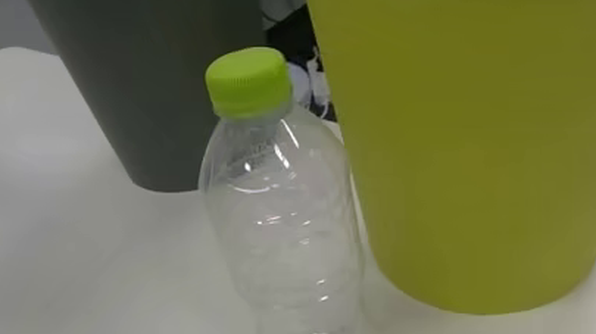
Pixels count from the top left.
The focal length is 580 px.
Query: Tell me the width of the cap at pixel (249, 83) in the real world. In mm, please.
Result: 31mm
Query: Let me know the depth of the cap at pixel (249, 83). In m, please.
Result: 0.209m
